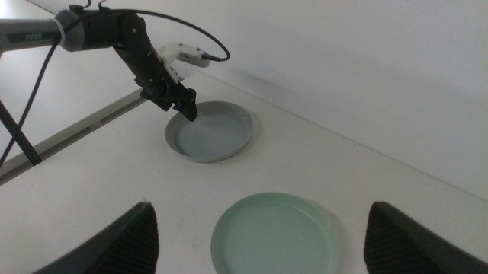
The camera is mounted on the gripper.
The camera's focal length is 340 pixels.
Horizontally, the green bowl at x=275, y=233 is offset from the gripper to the right.
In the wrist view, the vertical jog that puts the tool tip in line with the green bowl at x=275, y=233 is 25 centimeters down.
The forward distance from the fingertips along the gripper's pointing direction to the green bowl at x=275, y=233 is 35 centimeters.
